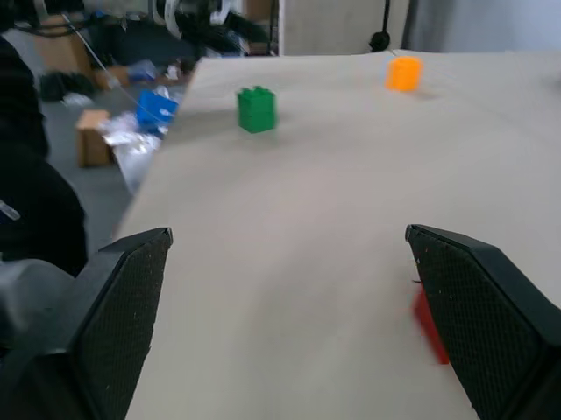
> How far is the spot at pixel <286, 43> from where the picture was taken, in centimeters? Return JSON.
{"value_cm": 105.4}
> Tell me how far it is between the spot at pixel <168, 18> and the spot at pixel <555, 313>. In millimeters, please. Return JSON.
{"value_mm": 431}
